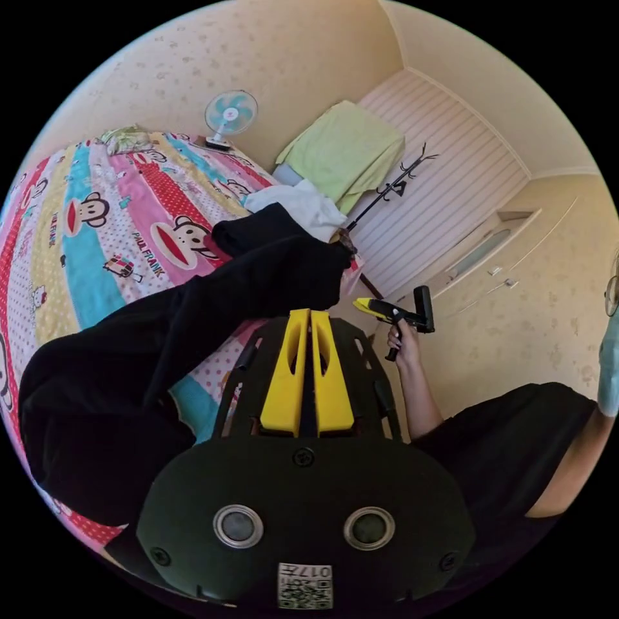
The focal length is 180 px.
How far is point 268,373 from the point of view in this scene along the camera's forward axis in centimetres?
7.9

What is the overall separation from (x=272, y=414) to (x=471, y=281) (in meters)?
1.51

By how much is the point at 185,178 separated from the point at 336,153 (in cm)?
163.0

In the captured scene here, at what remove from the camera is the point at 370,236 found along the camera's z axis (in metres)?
2.07

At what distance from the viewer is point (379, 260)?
219.7 centimetres

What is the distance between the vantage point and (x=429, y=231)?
1759 mm

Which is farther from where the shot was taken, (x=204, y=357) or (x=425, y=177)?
(x=425, y=177)

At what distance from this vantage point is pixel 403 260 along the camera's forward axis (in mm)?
2074

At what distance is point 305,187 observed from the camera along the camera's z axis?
621mm

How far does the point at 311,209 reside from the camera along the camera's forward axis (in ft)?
1.99

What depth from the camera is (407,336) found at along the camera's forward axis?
0.36 metres

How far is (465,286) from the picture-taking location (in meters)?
1.03

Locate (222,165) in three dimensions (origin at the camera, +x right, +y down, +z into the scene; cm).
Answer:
(-49.5, -82.2, 70.3)

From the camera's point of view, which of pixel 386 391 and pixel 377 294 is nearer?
pixel 386 391

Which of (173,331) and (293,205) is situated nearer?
(173,331)

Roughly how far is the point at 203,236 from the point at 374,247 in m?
2.13

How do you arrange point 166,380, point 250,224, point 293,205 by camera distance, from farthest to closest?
point 293,205
point 250,224
point 166,380

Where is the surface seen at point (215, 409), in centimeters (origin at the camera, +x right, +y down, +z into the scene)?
(-15.4, 14.3, 24.0)

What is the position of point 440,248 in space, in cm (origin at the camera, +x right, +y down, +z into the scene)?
(153.0, -83.5, 180.4)

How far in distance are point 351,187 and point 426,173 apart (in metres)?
0.91

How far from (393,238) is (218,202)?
2.04 m

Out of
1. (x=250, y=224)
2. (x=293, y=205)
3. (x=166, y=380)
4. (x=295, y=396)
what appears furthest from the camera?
(x=293, y=205)

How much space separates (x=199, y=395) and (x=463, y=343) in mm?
1027
